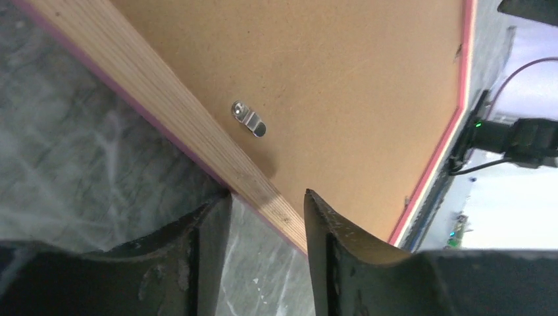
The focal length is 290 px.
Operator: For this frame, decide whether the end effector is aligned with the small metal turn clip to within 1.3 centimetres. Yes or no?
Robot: no
